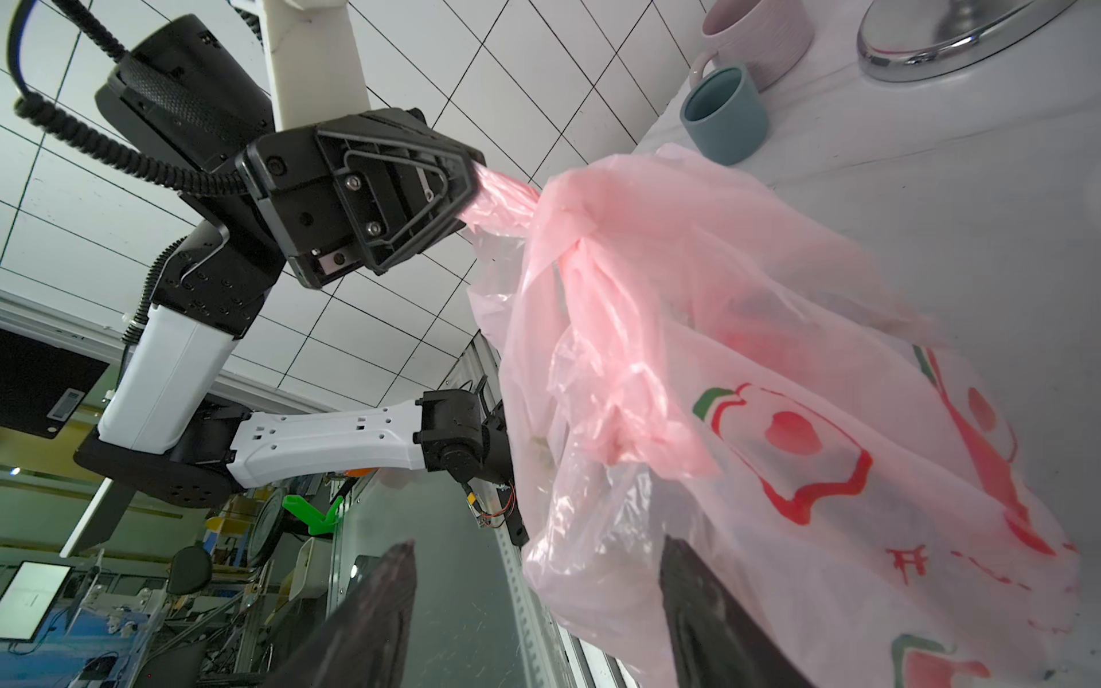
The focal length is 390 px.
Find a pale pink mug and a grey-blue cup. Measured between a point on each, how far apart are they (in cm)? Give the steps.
Pale pink mug: at (758, 34), depth ≈ 43.0 cm
Grey-blue cup: at (724, 118), depth ≈ 41.7 cm
Offset in the image plane ≈ 10.4 cm
Depth offset = 43.0 - 41.7 = 1.3 cm
Total distance = √(offset in the image plane² + depth offset²) = √(10.4² + 1.3²) = 10.5 cm
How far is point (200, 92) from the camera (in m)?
0.21
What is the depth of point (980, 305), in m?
0.26
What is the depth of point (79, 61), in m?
0.41
